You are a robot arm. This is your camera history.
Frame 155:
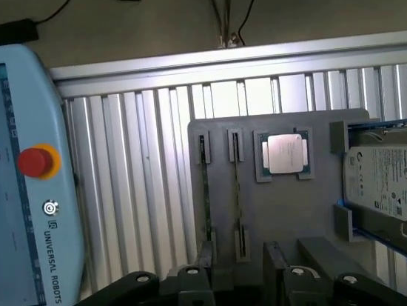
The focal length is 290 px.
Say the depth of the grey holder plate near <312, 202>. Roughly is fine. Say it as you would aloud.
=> thirty-three centimetres
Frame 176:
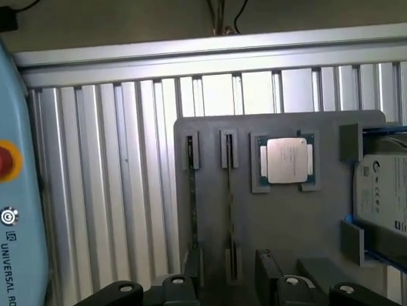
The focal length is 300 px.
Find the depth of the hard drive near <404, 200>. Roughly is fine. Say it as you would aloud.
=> twenty-two centimetres
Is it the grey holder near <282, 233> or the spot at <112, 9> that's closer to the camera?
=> the grey holder near <282, 233>
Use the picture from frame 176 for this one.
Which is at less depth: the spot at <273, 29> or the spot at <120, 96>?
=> the spot at <120, 96>
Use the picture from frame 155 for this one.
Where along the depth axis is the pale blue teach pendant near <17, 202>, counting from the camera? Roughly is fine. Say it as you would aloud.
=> thirty-two centimetres
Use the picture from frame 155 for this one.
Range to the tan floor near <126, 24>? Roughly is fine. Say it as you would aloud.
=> one hundred eighteen centimetres
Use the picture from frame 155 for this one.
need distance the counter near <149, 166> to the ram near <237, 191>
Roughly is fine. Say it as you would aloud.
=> eleven centimetres
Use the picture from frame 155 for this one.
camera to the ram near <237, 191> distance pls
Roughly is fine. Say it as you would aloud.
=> thirty-three centimetres
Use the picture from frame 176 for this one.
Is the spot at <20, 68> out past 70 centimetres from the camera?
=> no
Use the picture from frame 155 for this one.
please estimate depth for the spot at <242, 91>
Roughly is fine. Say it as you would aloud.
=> thirty-four centimetres
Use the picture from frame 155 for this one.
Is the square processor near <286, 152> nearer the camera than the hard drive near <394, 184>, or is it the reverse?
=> the hard drive
